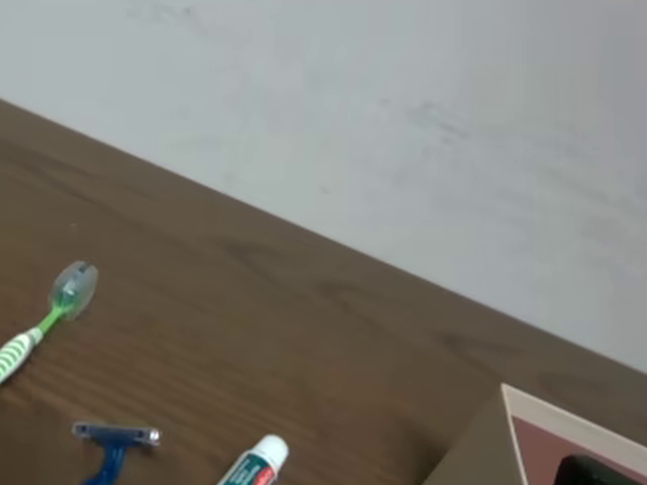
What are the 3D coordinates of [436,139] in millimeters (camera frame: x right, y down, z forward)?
(96, -90, 591)

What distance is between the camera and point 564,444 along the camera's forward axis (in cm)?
32.7

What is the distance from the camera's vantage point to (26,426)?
0.950 ft

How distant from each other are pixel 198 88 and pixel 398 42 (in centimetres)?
17.8

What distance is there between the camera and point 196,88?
58.0 centimetres

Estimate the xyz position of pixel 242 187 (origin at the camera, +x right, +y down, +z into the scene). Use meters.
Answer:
(-0.080, -0.053, 0.618)

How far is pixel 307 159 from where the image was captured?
0.60 meters

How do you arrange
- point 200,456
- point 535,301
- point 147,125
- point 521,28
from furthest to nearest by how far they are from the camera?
point 535,301, point 147,125, point 521,28, point 200,456

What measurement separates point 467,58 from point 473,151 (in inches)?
3.17

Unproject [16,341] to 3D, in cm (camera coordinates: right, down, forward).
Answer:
(-16.3, 5.2, 32.0)

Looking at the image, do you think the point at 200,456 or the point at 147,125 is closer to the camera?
the point at 200,456

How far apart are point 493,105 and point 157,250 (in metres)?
0.31

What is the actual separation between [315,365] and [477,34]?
30.5 centimetres

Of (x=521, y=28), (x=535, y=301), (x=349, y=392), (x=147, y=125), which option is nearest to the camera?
(x=349, y=392)

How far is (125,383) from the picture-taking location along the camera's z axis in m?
0.35

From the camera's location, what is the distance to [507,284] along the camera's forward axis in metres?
0.65

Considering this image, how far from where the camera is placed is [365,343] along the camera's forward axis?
49.9 cm

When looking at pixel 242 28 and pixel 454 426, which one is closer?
pixel 454 426

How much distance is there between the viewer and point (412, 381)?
48.4cm

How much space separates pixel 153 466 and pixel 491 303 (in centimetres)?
43.1

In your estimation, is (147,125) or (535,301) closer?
(147,125)

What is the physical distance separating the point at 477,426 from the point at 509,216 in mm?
326

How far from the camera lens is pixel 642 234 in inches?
24.38
